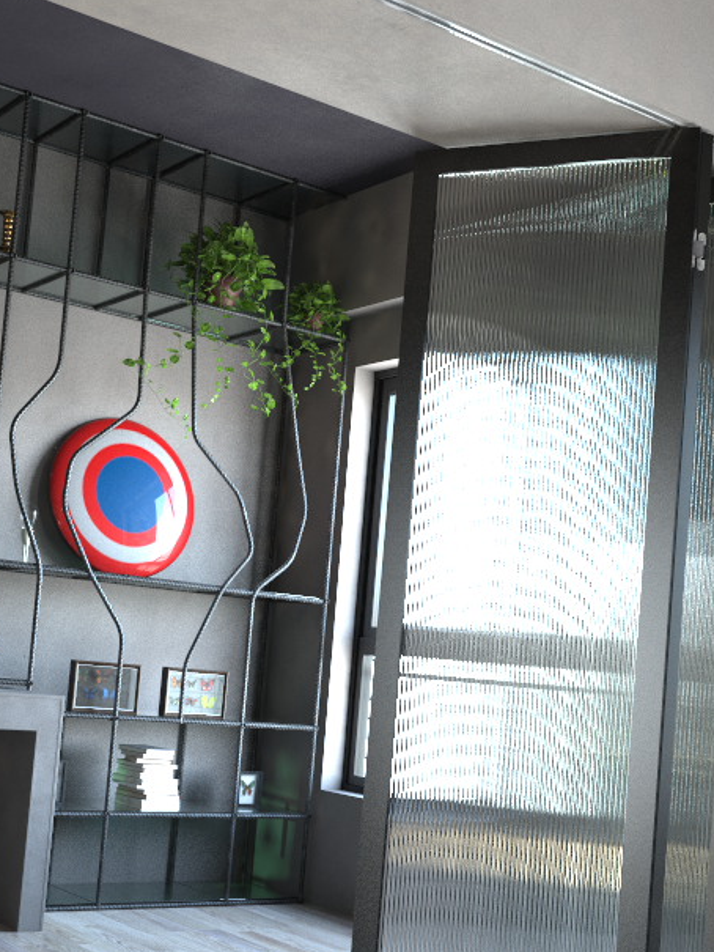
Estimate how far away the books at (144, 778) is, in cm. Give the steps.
Opposite edges: (113, 773), (176, 785)
Actual span ≈ 28.3 cm
Span in pixels = √((176 - 113)² + (785 - 773)²) = 64 px
Focal length ≈ 1390 px
Distance = focal length × actual span / span in pixels = 1390 × 28.3 / 64 = 614.6 cm
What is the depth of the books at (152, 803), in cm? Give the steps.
Opposite edges: (114, 799), (180, 806)
Actual span ≈ 29.0 cm
Span in pixels = √((180 - 114)² + (806 - 799)²) = 66 px
Distance = focal length × actual span / span in pixels = 1390 × 29.0 / 66 = 610.8 cm
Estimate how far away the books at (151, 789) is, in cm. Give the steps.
Opposite edges: (119, 789), (178, 789)
Actual span ≈ 25.8 cm
Span in pixels = 178 - 119 = 59 px
Distance = focal length × actual span / span in pixels = 1390 × 25.8 / 59 = 607.8 cm
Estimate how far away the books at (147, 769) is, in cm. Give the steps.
Opposite edges: (118, 767), (175, 770)
Actual span ≈ 25.2 cm
Span in pixels = √((175 - 118)² + (770 - 767)²) = 57 px
Distance = focal length × actual span / span in pixels = 1390 × 25.2 / 57 = 614.5 cm
